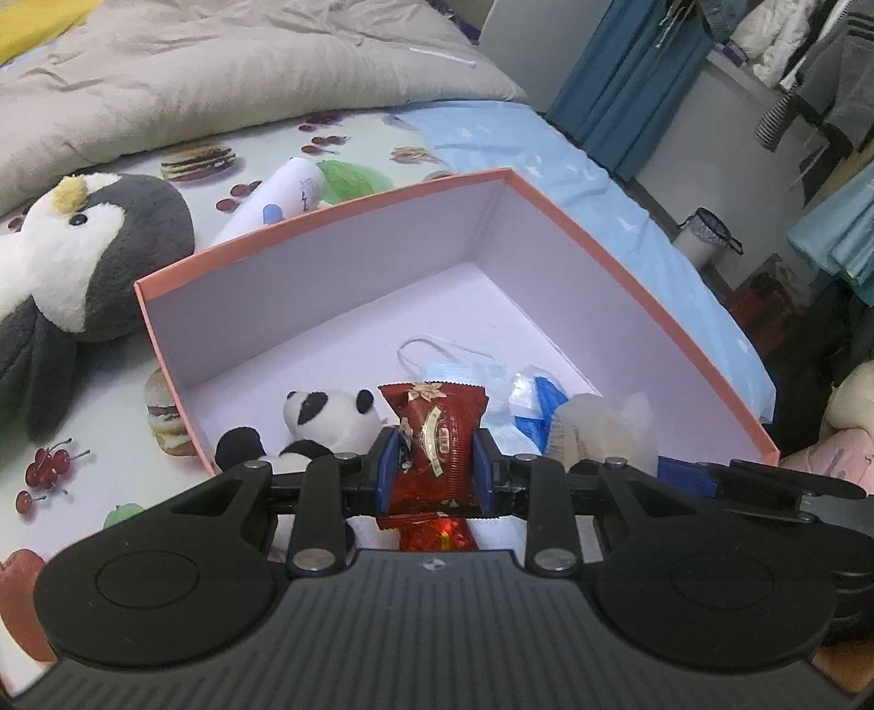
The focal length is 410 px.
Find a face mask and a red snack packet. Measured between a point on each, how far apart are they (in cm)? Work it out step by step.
Face mask: pixel (498, 383), depth: about 29.5 cm
Red snack packet: pixel (438, 415), depth: about 15.2 cm
Gap in the image plane: about 4.5 cm
Depth gap = 29.5 - 15.2 = 14.3 cm
Straight-line distance = sqrt(gap in the image plane^2 + depth gap^2) = sqrt(4.5^2 + 14.3^2) = 15.0 cm
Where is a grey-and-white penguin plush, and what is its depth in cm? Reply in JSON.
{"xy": [98, 232], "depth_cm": 19.4}
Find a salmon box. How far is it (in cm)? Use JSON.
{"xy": [311, 301], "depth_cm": 29.2}
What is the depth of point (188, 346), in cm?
22.7
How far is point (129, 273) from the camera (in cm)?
21.0
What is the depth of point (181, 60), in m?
0.358
